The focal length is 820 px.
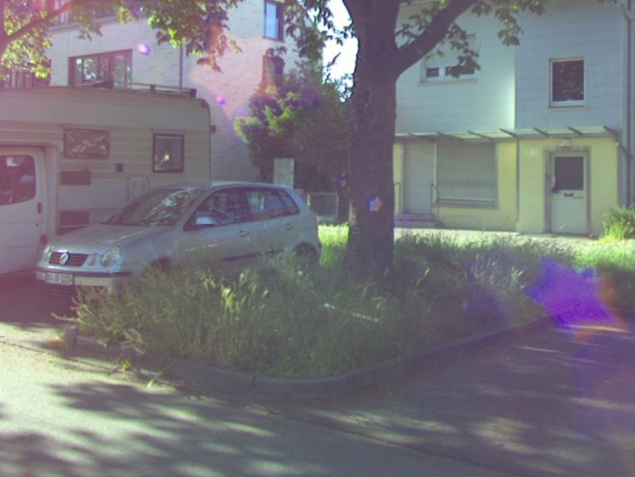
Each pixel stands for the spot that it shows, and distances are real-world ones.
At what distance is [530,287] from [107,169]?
6.01 meters

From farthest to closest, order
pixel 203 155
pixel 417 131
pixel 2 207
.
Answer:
pixel 417 131 > pixel 203 155 > pixel 2 207

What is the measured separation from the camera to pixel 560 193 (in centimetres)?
2166

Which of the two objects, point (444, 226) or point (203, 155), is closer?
point (444, 226)

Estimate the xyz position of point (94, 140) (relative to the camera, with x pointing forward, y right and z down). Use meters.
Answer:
(11.83, -3.24, -1.39)

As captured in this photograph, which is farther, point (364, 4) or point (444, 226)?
point (444, 226)

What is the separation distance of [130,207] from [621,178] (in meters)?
13.9

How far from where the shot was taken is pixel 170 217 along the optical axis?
1106cm

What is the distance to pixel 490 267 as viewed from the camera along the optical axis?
1054 centimetres

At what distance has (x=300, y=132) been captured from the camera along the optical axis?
87.7 feet

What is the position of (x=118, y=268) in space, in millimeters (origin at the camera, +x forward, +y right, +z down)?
(8687, -2092, 297)

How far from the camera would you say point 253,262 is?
846 cm

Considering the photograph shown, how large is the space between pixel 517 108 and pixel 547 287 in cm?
1305

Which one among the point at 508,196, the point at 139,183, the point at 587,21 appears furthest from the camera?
the point at 508,196

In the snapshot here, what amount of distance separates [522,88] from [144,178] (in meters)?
13.0

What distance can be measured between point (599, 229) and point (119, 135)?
1358cm

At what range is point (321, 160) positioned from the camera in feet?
90.6

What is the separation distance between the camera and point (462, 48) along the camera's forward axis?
29.7 feet

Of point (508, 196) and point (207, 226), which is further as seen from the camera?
point (508, 196)

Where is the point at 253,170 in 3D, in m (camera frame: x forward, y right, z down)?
(28.48, -2.22, -2.29)

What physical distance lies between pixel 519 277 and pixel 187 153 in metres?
5.85

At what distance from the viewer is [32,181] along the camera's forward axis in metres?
11.4

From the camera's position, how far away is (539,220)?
21890 millimetres
